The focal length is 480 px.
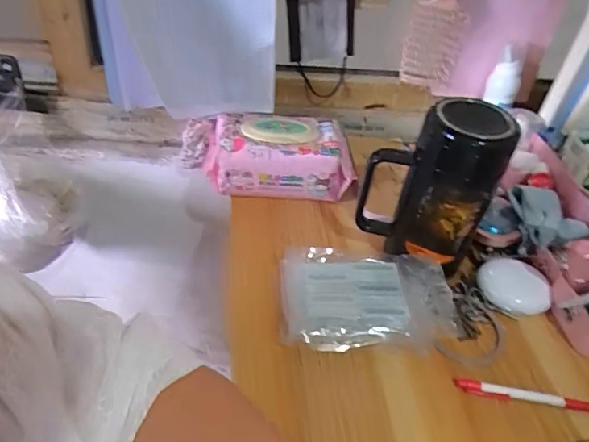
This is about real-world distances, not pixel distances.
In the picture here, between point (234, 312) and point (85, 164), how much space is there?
0.395 meters

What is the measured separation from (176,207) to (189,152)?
5.63 inches

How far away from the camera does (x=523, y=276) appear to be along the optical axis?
562mm

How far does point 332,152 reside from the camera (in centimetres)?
61.2

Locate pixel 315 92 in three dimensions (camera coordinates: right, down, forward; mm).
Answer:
(30, -188, 699)

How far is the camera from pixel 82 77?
2.122 ft

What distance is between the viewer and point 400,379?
475 mm

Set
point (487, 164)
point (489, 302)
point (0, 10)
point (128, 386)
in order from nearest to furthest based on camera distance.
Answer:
point (128, 386) → point (487, 164) → point (489, 302) → point (0, 10)

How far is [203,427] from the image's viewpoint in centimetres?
28.3

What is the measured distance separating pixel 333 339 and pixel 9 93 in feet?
1.771

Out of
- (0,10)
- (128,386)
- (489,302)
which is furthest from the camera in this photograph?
(0,10)

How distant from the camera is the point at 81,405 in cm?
26.2

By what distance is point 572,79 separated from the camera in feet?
2.090

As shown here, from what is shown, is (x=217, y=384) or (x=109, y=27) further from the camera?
(x=109, y=27)

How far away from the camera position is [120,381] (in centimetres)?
30.1

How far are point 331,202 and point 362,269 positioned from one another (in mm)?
171

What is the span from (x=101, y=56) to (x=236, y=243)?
371 mm

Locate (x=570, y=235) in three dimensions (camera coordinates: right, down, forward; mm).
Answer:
(324, 17, 573)

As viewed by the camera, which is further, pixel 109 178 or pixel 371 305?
pixel 109 178

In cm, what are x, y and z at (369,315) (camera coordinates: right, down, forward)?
(7.3, 9.3, 47.1)

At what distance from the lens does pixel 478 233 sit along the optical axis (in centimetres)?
56.5

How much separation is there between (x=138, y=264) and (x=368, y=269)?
490 mm

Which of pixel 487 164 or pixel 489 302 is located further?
pixel 489 302
